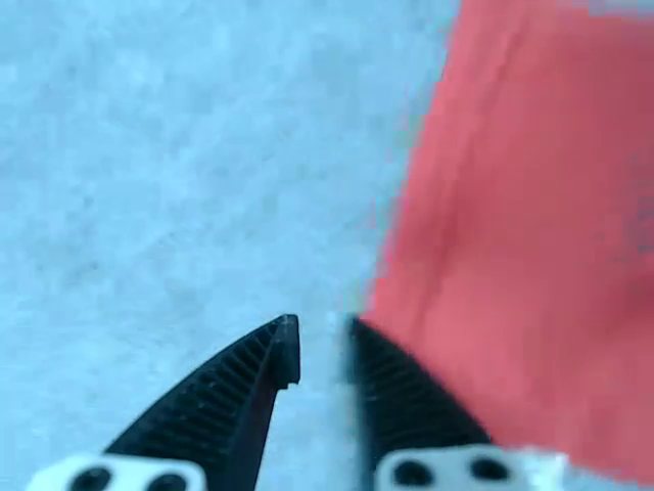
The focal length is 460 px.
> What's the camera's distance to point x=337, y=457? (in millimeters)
About 203 mm.
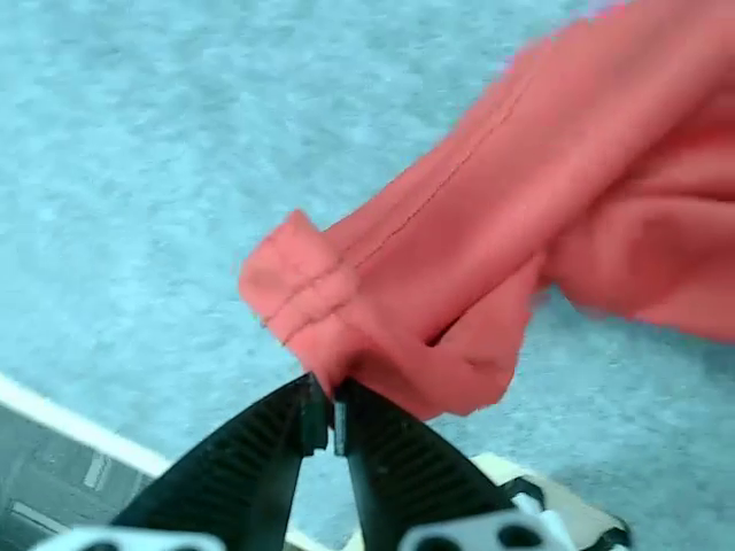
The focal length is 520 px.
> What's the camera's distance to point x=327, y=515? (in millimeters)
About 304 mm.
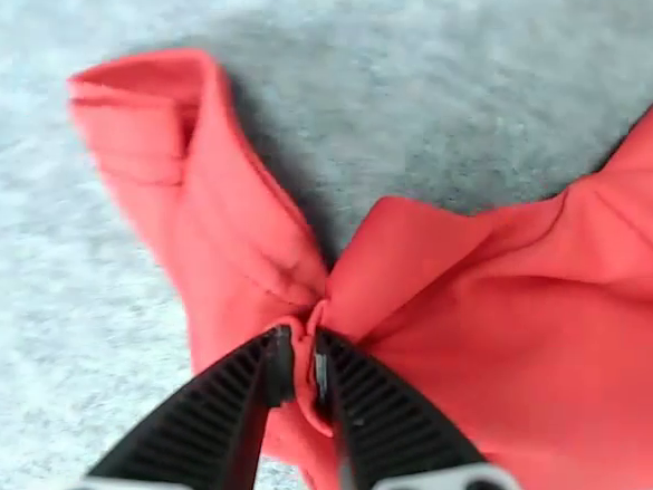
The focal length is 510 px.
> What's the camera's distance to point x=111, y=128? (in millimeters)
About 133 mm.
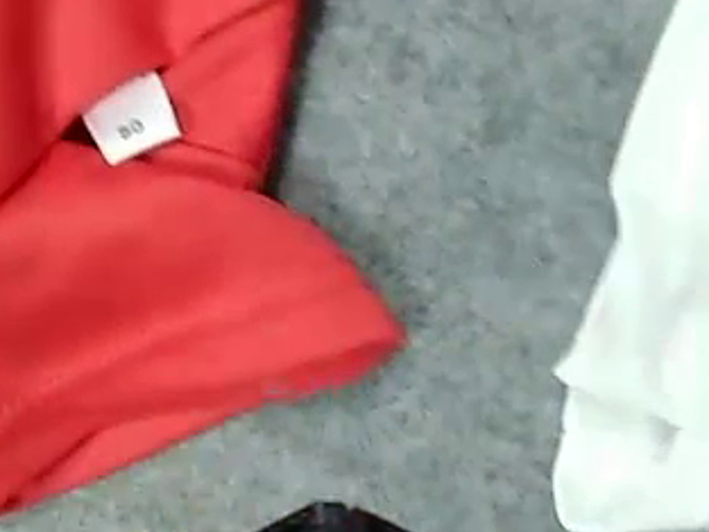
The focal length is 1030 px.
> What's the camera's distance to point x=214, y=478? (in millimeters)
About 219 mm.
